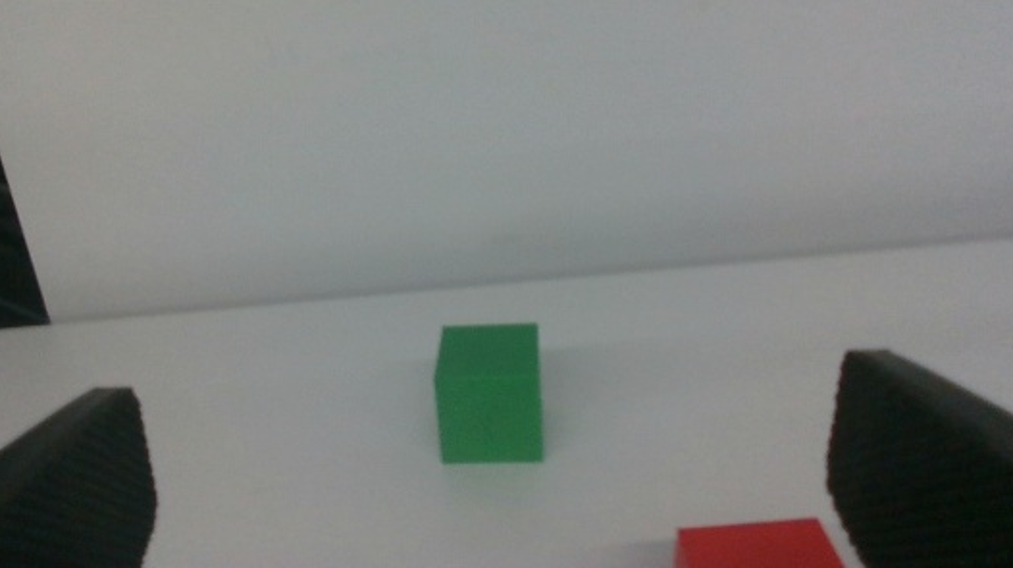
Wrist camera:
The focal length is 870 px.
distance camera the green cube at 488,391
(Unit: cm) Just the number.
40.6
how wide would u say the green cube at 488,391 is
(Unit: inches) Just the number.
1.9
